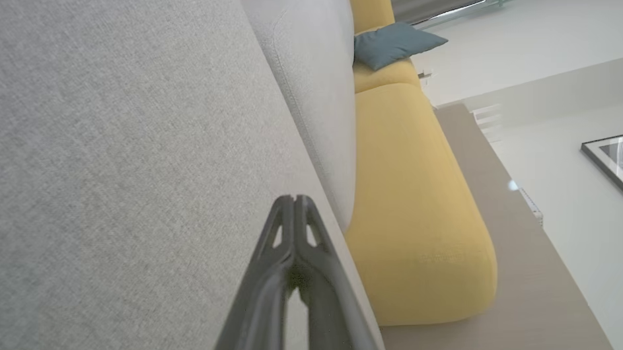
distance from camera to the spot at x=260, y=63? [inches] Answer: 15.2 in
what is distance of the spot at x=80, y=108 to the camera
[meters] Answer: 0.144 m
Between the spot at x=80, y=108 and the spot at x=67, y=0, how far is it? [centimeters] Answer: 5.6 cm
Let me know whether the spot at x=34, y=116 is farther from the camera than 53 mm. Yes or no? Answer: yes
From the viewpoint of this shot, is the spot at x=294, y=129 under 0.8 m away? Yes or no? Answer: yes
